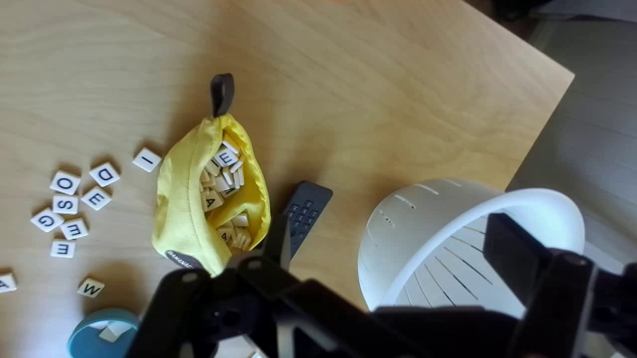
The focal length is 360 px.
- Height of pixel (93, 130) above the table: 0.0 centimeters
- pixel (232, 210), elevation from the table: 2.0 centimeters
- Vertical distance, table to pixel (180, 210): 4.7 centimeters
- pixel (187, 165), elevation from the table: 4.5 centimeters
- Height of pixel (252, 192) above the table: 2.2 centimeters
